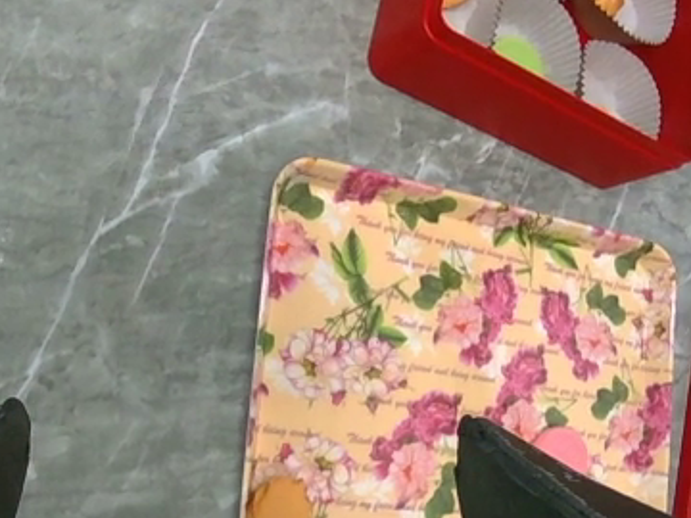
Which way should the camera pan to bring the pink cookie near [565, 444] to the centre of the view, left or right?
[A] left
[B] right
B
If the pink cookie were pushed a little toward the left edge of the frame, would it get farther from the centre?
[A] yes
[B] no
B
